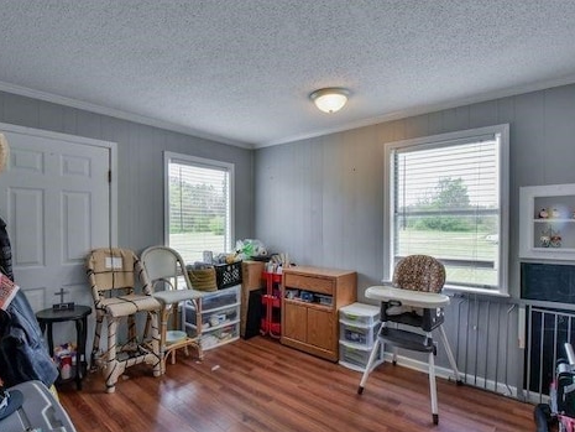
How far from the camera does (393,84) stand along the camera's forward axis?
262 centimetres

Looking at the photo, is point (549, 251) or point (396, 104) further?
point (396, 104)

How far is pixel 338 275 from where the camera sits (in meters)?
3.31

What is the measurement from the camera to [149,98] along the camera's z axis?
282 cm

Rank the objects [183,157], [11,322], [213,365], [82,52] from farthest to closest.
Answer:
[183,157] > [213,365] > [82,52] > [11,322]

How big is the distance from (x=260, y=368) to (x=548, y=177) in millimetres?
2772

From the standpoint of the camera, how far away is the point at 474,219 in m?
2.89

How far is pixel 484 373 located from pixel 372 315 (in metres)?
0.95

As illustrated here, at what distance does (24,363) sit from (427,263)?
278 centimetres

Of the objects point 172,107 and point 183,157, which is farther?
point 183,157

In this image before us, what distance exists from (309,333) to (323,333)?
17cm

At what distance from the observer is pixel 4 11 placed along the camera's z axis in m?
1.66

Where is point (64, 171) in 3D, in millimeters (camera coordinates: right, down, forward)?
(-1902, -375, 2764)

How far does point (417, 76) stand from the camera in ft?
8.13

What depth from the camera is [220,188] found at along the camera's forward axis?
4153 mm

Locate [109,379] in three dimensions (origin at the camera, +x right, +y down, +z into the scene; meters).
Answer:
(-1.39, 1.27, 2.46)

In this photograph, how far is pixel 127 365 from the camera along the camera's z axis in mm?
2632

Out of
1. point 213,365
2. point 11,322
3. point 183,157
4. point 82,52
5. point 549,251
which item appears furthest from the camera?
point 183,157

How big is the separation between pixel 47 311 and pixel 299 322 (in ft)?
7.40

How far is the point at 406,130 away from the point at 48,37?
2837 mm

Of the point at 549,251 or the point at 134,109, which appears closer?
the point at 549,251

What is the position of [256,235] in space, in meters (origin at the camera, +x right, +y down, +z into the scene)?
(-0.43, 0.28, 4.54)

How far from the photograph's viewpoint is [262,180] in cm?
447
